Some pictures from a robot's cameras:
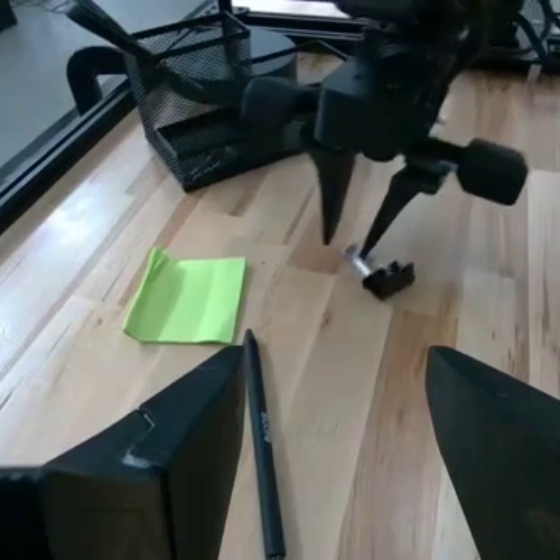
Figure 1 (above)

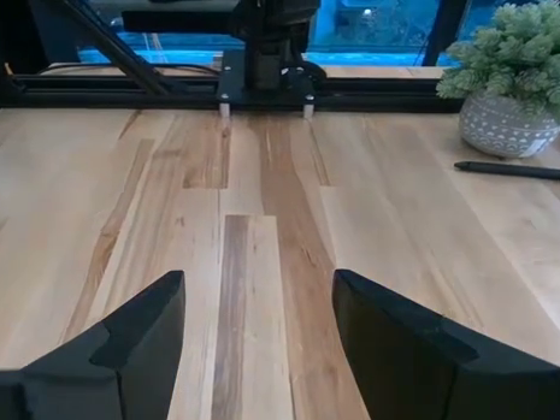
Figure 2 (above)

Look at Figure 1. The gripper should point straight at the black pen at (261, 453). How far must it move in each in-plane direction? 0.031 m left, then 0.124 m down.
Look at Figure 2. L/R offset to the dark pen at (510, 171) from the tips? 0.270 m right.
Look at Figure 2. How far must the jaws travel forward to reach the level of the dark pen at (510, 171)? 0.283 m.
